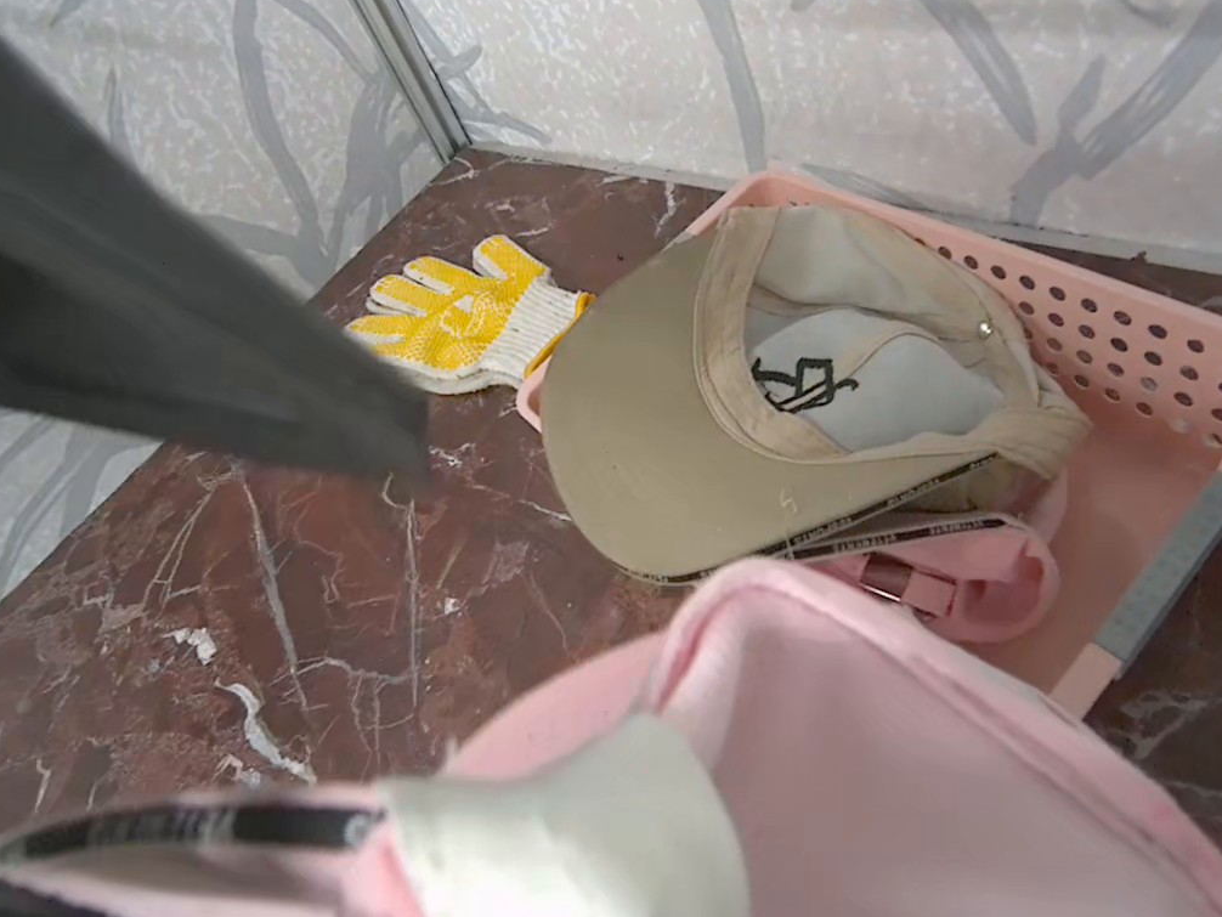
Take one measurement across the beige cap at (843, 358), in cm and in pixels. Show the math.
Physical size ≈ 23.6 cm
Endpoints: (545, 440), (1011, 313)
Size in pixels = √((1011 - 545)² + (440 - 313)²) = 483 px
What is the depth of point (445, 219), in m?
0.777
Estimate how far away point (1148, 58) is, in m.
0.429
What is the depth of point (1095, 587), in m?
0.357
